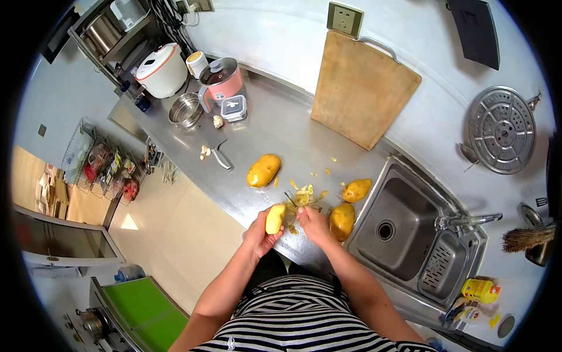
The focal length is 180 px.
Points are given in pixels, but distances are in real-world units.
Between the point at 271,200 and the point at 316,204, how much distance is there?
0.151 m

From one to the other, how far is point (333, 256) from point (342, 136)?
449mm

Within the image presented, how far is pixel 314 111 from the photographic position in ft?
1.985

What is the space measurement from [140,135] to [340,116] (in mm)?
1645

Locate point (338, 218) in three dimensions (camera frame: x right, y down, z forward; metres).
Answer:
(0.153, 0.121, 0.506)

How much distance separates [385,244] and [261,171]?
659 millimetres

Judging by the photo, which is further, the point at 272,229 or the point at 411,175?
the point at 411,175

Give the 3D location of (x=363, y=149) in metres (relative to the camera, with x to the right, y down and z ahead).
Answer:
(0.299, -0.107, 0.653)

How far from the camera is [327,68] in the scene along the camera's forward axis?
1.430ft

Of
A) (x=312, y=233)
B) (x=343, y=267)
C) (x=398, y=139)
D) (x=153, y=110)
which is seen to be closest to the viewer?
(x=343, y=267)

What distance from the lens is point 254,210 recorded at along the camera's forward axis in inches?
23.29

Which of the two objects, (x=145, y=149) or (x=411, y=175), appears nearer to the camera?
(x=411, y=175)

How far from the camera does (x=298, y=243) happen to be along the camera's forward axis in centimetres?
55.0

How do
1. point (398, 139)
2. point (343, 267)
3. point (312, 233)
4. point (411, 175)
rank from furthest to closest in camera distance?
point (411, 175) → point (398, 139) → point (312, 233) → point (343, 267)

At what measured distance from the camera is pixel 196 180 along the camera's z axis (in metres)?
0.625

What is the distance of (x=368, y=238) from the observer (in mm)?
729

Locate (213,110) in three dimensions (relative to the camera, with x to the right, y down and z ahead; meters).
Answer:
(-0.325, -0.294, 0.715)

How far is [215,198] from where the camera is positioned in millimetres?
601

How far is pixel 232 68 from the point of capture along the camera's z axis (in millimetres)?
598

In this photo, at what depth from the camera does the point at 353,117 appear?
54.6 centimetres

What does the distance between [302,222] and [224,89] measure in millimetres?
574

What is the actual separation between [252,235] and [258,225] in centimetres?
2.9

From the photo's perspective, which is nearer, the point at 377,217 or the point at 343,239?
the point at 343,239
